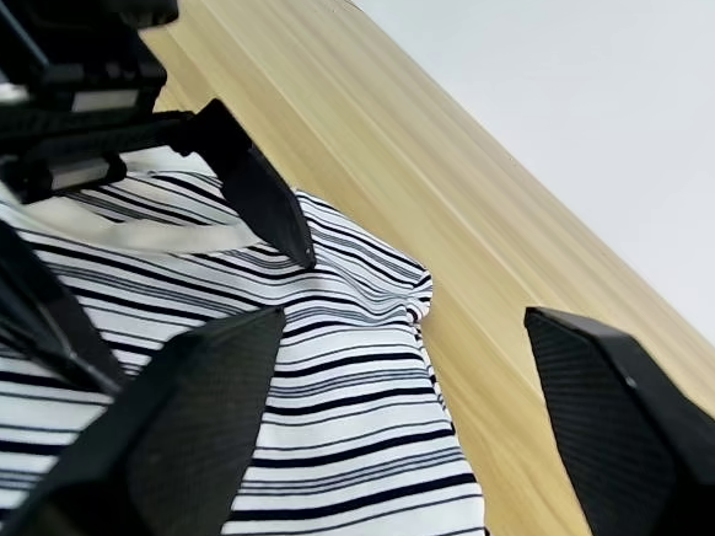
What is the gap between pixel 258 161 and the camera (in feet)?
0.589

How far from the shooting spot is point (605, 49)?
1.773 ft

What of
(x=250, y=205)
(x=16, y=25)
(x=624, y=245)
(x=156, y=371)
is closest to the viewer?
(x=156, y=371)

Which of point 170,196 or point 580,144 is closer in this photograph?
point 170,196

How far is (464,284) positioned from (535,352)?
0.242m

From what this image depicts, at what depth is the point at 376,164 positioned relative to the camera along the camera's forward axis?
402 mm

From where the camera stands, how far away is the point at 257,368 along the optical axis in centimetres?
8.4

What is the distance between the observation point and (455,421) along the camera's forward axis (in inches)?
8.79

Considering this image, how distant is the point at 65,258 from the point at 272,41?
404mm

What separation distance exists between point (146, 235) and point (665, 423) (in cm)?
21.4

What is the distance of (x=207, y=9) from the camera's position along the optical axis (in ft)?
1.439

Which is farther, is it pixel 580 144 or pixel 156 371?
pixel 580 144

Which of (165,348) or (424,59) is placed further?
(424,59)

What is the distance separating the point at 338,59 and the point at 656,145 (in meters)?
0.463

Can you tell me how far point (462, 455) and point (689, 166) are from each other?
0.557m

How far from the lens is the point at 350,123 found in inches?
17.05

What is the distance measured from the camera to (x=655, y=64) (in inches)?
19.95

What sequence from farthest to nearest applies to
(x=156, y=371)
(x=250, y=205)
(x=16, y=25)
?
(x=250, y=205), (x=16, y=25), (x=156, y=371)

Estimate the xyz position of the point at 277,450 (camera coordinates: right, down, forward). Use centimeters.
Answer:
(-3.5, 7.9, 15.9)

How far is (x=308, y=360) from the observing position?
19.2cm

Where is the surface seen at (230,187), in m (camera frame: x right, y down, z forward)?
(-0.062, -0.039, 0.189)

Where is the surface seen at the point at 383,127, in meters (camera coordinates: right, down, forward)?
(0.033, -0.173, 0.470)

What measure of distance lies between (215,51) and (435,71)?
43.9cm
